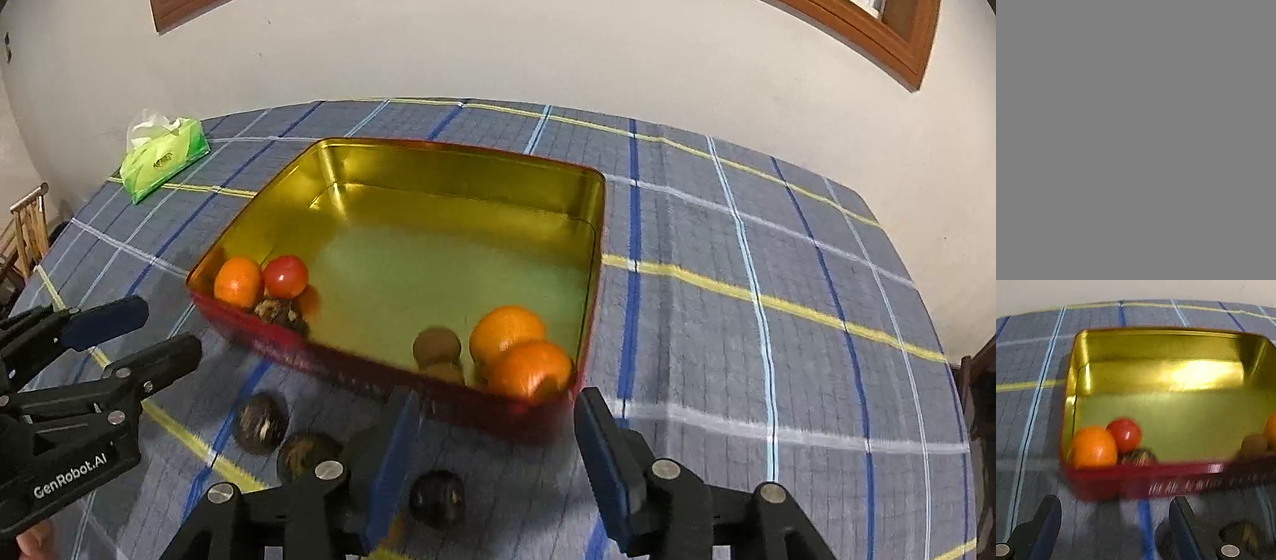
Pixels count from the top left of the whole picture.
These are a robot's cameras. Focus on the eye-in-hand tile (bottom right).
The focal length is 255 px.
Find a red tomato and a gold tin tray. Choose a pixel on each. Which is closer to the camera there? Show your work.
Red tomato: pixel (1124, 434), depth ~ 20.0 cm
Gold tin tray: pixel (1175, 349), depth ~ 28.4 cm
Depths: 20.0 < 28.4
Answer: red tomato
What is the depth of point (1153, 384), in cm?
27.3
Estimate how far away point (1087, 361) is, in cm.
29.1
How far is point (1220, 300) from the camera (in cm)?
55.2
